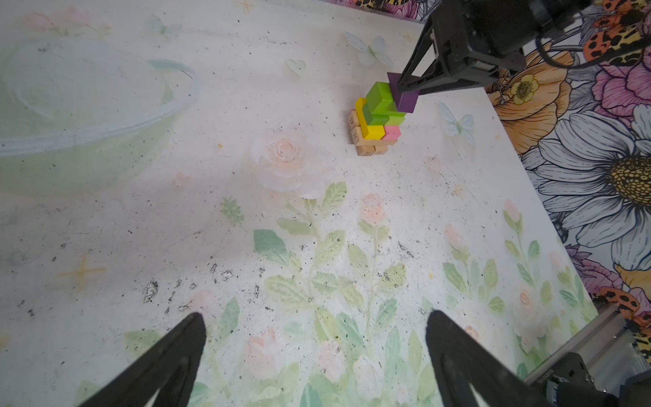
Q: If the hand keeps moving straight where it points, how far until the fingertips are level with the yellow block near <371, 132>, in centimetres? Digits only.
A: 28.1
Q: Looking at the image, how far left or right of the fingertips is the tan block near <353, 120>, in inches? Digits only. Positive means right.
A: +2.4
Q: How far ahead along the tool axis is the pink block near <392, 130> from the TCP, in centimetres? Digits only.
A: 29.5
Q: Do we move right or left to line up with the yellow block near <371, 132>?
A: right
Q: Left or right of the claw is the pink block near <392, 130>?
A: right
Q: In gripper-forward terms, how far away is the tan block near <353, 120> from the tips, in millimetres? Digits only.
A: 305
